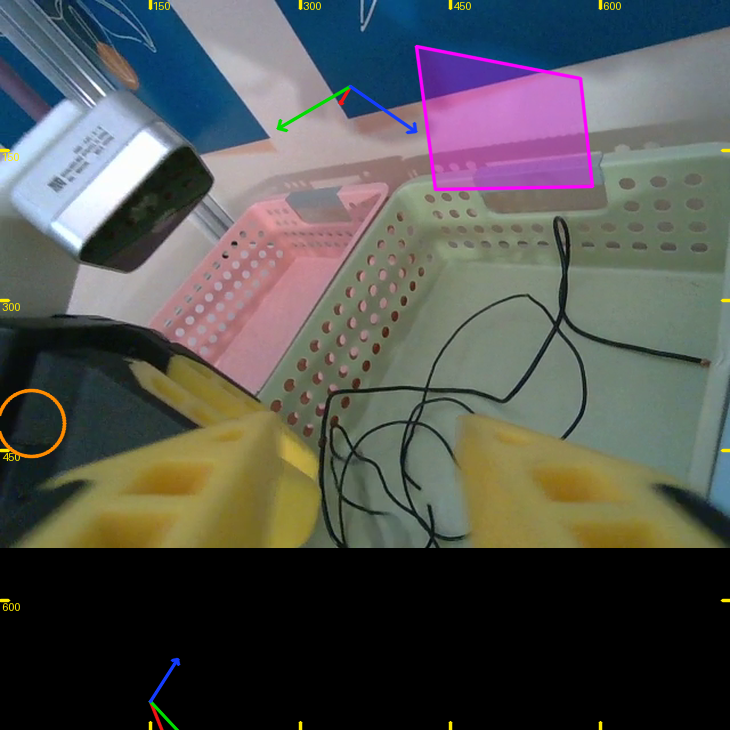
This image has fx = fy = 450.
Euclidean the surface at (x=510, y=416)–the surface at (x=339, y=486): 0.115 m.
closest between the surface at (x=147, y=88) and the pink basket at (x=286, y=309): The pink basket at (x=286, y=309).
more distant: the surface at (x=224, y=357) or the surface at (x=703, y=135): The surface at (x=224, y=357).
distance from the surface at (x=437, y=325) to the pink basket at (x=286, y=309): 0.182 m.
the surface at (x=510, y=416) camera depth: 0.258 m.
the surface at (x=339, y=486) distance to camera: 0.280 m.
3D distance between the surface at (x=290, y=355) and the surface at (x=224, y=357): 0.210 m.
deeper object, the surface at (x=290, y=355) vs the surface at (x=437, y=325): The surface at (x=437, y=325).
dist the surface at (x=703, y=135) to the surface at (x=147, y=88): 0.548 m.
